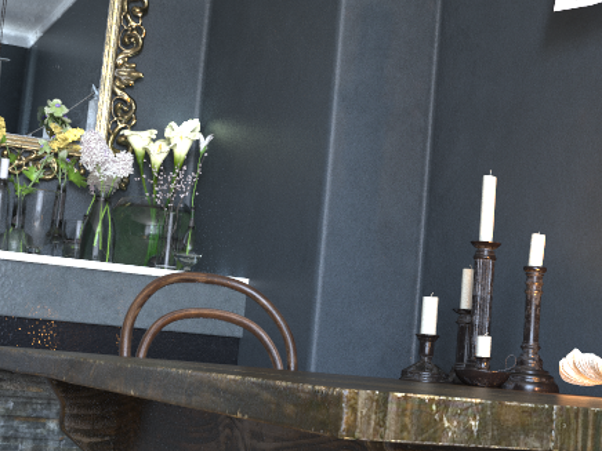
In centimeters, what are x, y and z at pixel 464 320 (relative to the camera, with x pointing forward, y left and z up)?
(247, -33, -19)

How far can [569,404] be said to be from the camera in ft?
2.88

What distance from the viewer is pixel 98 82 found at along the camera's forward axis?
405cm

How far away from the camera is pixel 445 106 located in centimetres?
324

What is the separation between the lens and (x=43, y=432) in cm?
388

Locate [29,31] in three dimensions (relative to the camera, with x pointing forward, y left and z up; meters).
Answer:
(3.96, 0.88, 0.63)

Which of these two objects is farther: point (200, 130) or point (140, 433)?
point (200, 130)

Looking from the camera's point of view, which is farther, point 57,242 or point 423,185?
point 57,242

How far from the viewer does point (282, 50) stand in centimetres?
356

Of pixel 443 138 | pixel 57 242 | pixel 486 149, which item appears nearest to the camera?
pixel 486 149

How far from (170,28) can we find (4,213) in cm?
91

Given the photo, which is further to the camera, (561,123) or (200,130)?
(200,130)

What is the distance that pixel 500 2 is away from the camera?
3.05 m

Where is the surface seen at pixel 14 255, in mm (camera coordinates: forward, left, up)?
(3311, 769, -81)

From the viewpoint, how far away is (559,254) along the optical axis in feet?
8.82

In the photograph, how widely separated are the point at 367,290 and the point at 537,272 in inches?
37.7

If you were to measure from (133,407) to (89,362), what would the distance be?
718mm

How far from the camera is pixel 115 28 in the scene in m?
4.07

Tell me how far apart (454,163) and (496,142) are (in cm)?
20

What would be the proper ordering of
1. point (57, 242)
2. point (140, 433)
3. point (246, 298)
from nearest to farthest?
point (140, 433) < point (246, 298) < point (57, 242)

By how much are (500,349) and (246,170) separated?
1153mm

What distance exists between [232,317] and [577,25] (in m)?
1.01

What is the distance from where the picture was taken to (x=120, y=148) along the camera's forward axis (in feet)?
13.4
